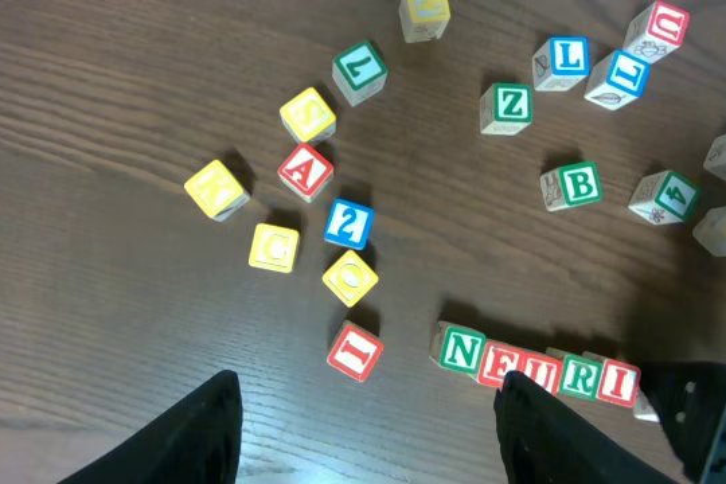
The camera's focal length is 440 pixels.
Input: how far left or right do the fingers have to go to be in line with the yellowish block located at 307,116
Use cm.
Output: Close to 4.2 centimeters to the left.
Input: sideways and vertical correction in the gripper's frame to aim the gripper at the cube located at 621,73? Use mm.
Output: You'd move 197 millimeters to the right and 43 millimeters up.
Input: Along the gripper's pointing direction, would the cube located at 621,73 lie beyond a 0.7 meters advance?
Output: no
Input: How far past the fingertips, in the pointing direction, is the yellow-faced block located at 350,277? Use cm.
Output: 19.3 centimeters more.
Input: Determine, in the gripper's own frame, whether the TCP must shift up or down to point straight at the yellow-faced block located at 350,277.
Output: Move the gripper down.
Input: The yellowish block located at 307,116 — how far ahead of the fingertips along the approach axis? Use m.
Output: Roughly 0.247 meters.
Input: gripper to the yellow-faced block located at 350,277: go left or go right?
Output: That's left.
